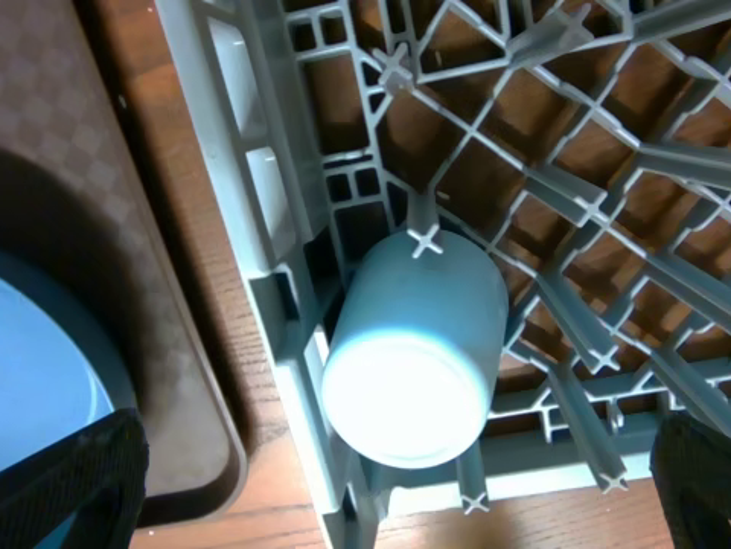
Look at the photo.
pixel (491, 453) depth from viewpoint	27.2 centimetres.
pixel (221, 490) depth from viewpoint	30.4 centimetres.
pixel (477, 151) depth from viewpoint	23.0 centimetres.
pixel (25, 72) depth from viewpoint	24.2 centimetres.
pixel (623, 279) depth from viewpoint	24.7 centimetres.
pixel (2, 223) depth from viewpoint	26.8 centimetres.
